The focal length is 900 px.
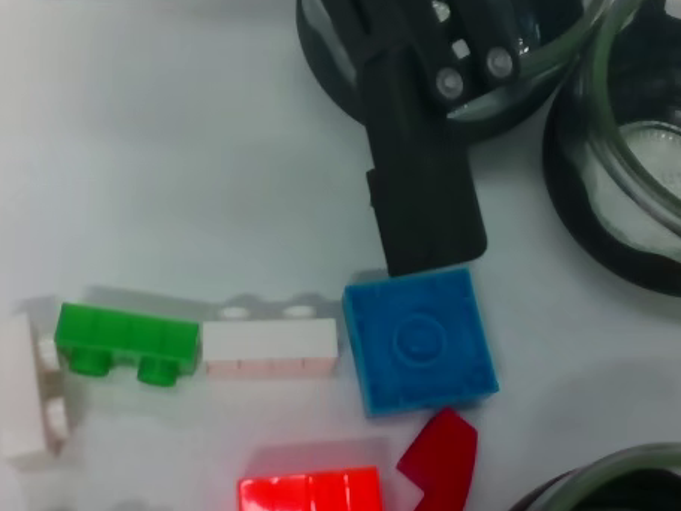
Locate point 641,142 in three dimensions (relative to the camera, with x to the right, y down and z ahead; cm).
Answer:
(8.4, -3.1, 25.5)

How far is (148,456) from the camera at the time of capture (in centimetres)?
21.1

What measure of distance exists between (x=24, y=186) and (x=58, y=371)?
5.2 centimetres

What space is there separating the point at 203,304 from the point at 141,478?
0.044 metres

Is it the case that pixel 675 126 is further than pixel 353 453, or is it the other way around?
pixel 675 126

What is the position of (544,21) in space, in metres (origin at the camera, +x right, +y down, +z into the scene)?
(0.055, -0.063, 0.246)

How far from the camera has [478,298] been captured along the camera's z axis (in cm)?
23.4

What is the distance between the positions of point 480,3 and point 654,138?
0.412 feet

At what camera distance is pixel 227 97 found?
0.811ft

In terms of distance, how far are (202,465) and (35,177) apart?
0.086 m

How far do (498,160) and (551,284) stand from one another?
38 millimetres

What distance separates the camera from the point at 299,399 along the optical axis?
8.64 inches

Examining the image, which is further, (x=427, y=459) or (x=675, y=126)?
(x=675, y=126)

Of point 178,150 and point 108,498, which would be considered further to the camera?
point 178,150

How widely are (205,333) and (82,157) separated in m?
0.063

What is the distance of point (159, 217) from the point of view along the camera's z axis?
0.762 feet

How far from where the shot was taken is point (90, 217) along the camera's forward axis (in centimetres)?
23.0

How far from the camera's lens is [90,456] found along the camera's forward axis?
0.687 feet

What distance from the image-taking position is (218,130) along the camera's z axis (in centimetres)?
24.3

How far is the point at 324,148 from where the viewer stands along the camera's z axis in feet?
0.803

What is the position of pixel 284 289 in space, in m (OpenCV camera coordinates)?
(-0.014, 0.009, 0.229)
